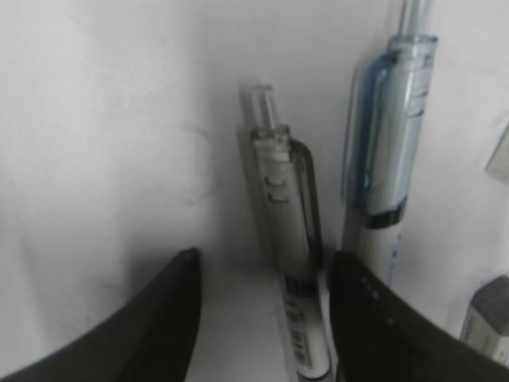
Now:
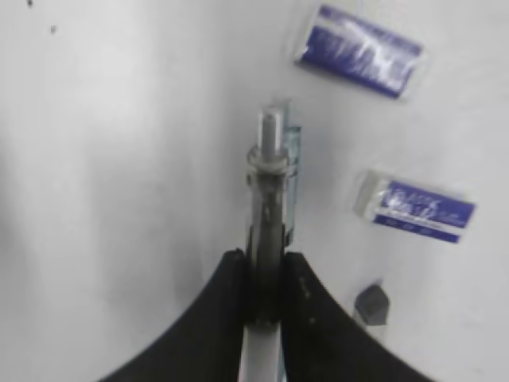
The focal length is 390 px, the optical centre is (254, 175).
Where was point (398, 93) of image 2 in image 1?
out of view
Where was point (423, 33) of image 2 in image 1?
out of view
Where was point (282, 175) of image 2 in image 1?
moved
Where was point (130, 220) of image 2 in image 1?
[171, 173]
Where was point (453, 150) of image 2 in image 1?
out of view
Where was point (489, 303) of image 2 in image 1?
out of view
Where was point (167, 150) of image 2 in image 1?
[235, 58]
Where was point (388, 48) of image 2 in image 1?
out of view
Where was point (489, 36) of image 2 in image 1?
out of view
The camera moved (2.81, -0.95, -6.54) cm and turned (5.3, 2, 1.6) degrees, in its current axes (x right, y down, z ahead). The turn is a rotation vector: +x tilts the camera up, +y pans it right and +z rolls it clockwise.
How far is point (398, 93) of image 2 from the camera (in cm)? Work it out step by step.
Same point in image 1: out of view, so can't triangulate
Depth ≈ 17.2 cm
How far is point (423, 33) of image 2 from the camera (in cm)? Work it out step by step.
Same point in image 1: out of view, so can't triangulate
Depth ≈ 16.6 cm
